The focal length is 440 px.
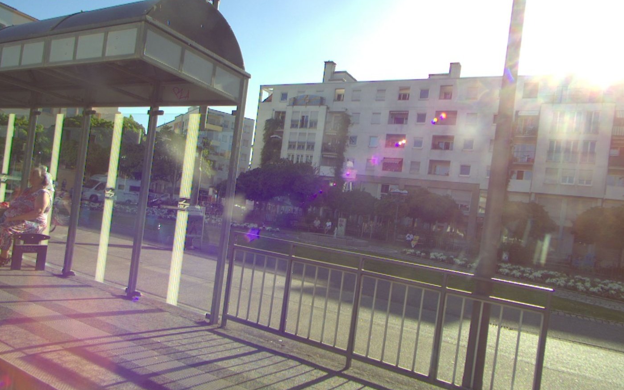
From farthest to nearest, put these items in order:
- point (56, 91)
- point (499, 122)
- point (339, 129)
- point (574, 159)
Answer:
point (339, 129), point (574, 159), point (56, 91), point (499, 122)

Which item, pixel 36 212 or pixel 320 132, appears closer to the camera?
pixel 36 212

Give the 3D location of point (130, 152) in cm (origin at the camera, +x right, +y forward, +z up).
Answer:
(-1913, 4575, 433)

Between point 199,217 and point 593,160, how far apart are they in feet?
146

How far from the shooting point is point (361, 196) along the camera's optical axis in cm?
4876

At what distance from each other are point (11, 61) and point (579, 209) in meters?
50.9

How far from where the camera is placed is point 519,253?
29465mm

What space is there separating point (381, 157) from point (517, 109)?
5259 cm

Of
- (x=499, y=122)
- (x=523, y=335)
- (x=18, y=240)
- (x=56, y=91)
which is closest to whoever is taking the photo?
(x=499, y=122)

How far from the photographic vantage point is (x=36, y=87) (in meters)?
6.33

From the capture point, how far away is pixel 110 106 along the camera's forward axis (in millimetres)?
5553

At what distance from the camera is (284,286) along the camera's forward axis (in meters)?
8.58

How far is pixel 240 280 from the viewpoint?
840cm

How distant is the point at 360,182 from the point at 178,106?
5198cm

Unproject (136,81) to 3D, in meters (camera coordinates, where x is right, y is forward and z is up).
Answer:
(-2.13, 5.30, 1.32)

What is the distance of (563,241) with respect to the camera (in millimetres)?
47434

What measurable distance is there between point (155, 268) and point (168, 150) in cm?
7017

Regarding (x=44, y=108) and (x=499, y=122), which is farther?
(x=44, y=108)

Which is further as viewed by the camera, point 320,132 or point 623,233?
point 320,132

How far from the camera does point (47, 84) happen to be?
20.2 ft

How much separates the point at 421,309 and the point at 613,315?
5.28 meters

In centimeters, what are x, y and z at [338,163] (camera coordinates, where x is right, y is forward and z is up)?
(335, 5729, 379)

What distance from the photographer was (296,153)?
197 feet
